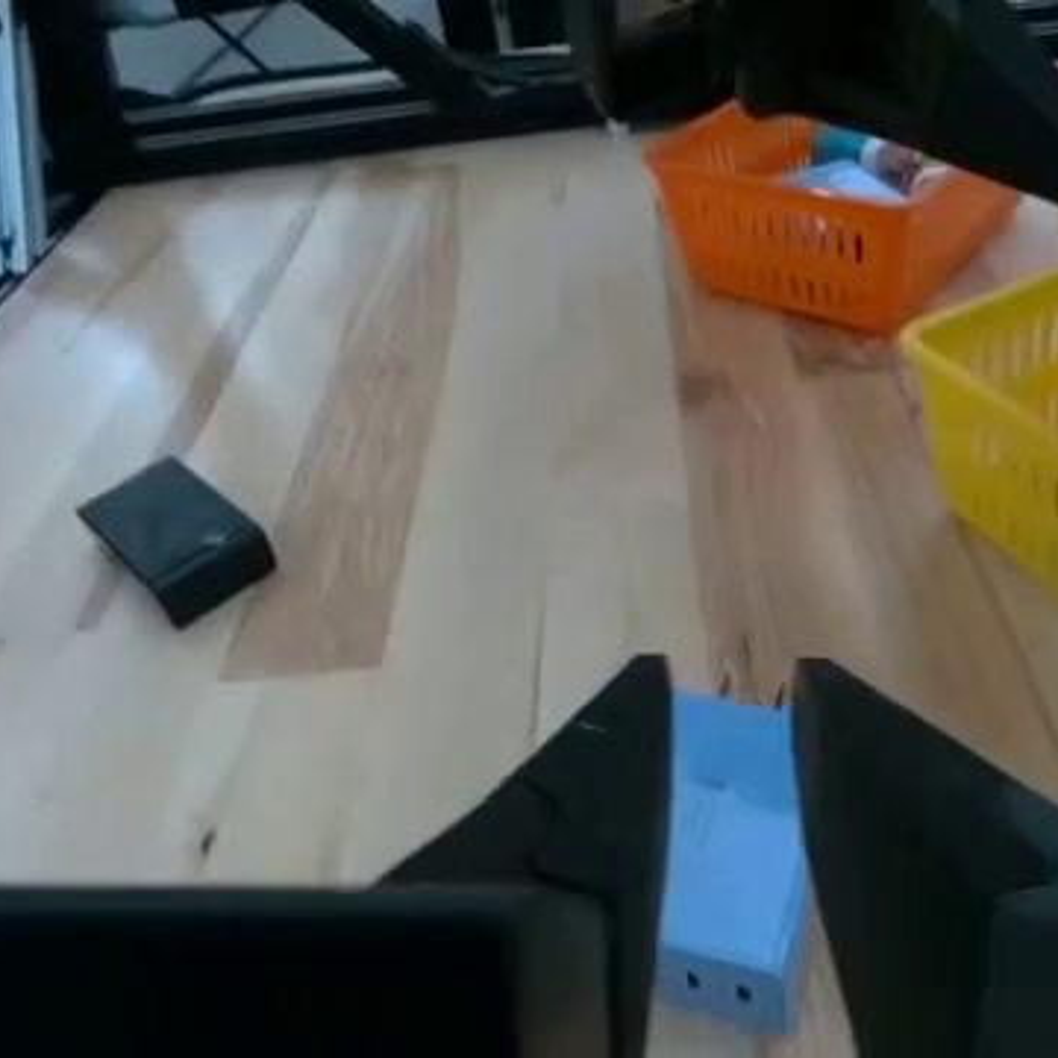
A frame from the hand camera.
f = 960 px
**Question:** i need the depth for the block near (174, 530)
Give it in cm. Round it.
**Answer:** The block near (174, 530) sits about 28cm away.

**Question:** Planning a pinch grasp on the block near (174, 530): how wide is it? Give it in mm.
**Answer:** Best guess: 34mm.

